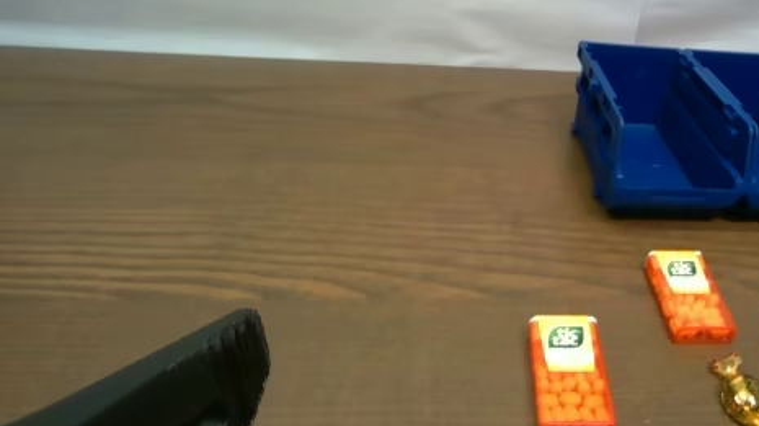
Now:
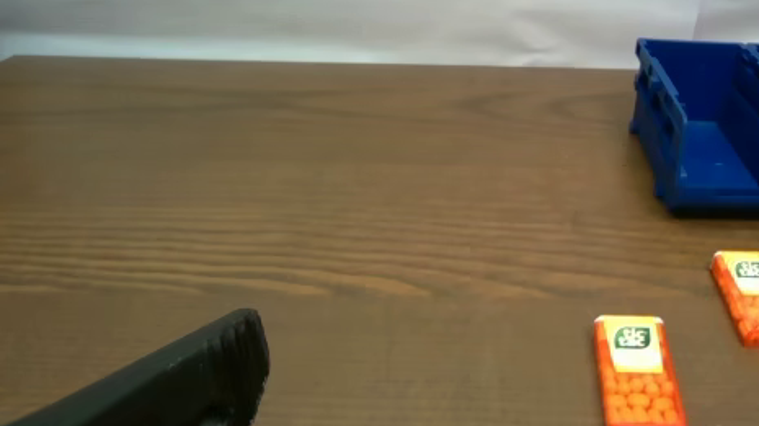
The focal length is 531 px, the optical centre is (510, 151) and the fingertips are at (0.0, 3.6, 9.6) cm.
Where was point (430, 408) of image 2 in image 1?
[360, 413]
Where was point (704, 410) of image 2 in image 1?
[633, 406]
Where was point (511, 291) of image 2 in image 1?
[447, 292]
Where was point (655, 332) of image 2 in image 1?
[588, 330]
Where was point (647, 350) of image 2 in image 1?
[580, 348]
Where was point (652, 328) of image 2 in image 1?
[585, 327]
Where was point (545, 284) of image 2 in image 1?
[482, 285]
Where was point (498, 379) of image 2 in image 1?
[431, 381]
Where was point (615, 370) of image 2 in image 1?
[548, 369]
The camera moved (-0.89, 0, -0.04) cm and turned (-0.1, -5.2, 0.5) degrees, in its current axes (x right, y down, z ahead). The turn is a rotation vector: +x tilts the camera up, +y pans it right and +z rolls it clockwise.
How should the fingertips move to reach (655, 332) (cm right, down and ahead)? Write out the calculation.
In image 1: (588, 330)
Lens distortion: small, but the parallax is too slight for a reliable depth
Estimated depth ≈ 28.7 cm
Right of the camera = (x − centre x) × depth ÷ focal length = (655 − 510) × 28.7 ÷ 531 = 7.8 cm
Down from the camera = (y − centre y) × depth ÷ focal length = (332 − 151) × 28.7 ÷ 531 = 9.8 cm
From the fingertips = (right, down, depth) − fingertips = (7.8, 9.8, 28.7) − (0.0, 3.6, 9.6) = (7.8, 6.2, 19.1) cm
If I closed now, would that point be between the fingertips? no
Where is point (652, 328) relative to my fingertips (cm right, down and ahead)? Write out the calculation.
In image 1: (585, 327)
Lens distortion: small
Without the rotation = (585, 327) rotated by (0.1, 5.2, -0.5) degrees = (636, 328)
Shift in x = 636 − 652 = -16 px
Pixels from centre = 636 − 510 = 126 px
Depth = (focal length × move right − pixels from centre × move ahead) ÷ shift = (531 × (-0.89) − 126 × (-0.04)) ÷ (-16) = (-472.59 − (-5.04)) ÷ (-16) = -467.55 ÷ (-16) = 29.2 cm
Right of the camera = (x − centre x) × depth ÷ focal length = (652 − 510) × 29.2 ÷ 531 = 7.8 cm
Down from the camera = (y − centre y) × depth ÷ focal length = (328 − 151) × 29.2 ÷ 531 = 9.7 cm
From the fingertips = (right, down, depth) − fingertips = (7.8, 9.7, 29.2) − (0.0, 3.6, 9.6) = (7.8, 6.1, 19.6) cm
If I closed now, would that point be between the fingertips? no
